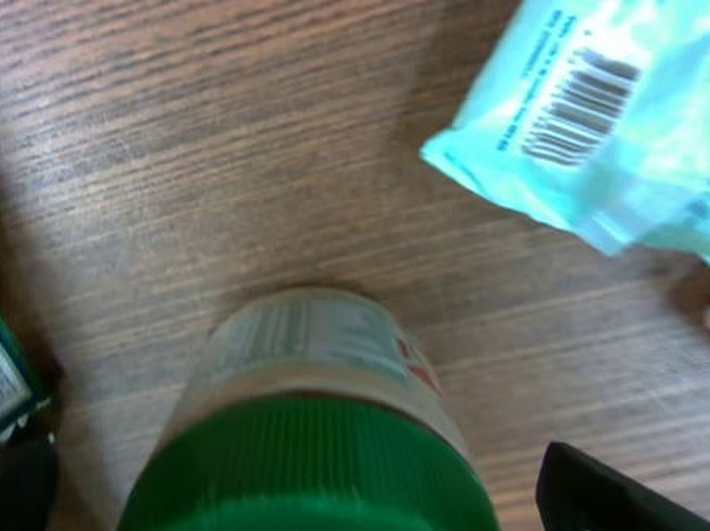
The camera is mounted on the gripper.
If I tell you to grab whichever is farther right in the image, which do you take, the green lid or the pale blue-green wipes packet at [616, 100]? the pale blue-green wipes packet
If you read the image row by row starting at the top edge, which of the pale blue-green wipes packet at [616, 100] or the green lid comes up first? the pale blue-green wipes packet
A laser rangefinder at the camera fires one pulse that strikes both the pale blue-green wipes packet at [616, 100] and the green lid. Does the reflection off the pale blue-green wipes packet at [616, 100] come back earlier? no
Coming at the green lid from the same side as the pale blue-green wipes packet at [616, 100]: is that the right or left in the camera image? right
Assuming identical actual sizes, which would cover fewer pixels: the green lid or the pale blue-green wipes packet at [616, 100]? the pale blue-green wipes packet
Turn the image a quarter turn anticlockwise: which of the pale blue-green wipes packet at [616, 100] or the green lid is then nearer the right-hand edge? the green lid
